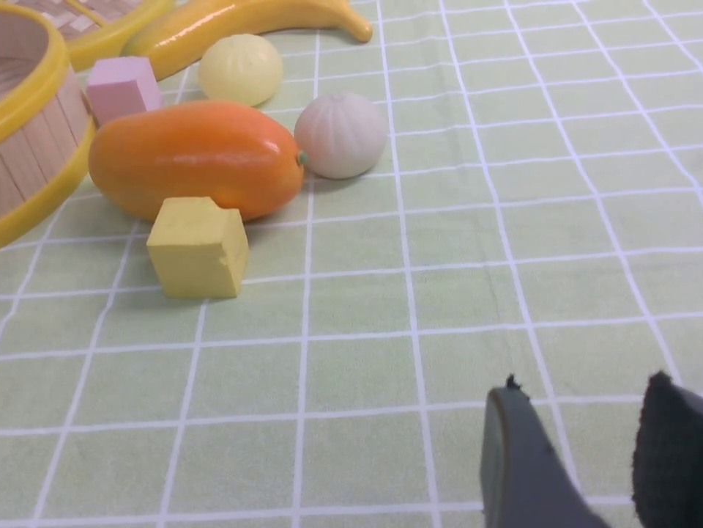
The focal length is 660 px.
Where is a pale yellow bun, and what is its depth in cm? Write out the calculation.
Location: (239, 70)
Endpoints: (200, 61), (283, 75)
Size in the image = sqrt((283 - 200)^2 + (75 - 61)^2) = 84 px
Actual size ≈ 5.4 cm
Distance = focal length * actual size / size in the image = 660 * 5.4 / 84 = 42.4 cm
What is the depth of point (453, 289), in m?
0.30
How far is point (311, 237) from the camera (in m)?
0.34
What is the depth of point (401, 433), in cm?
25.2
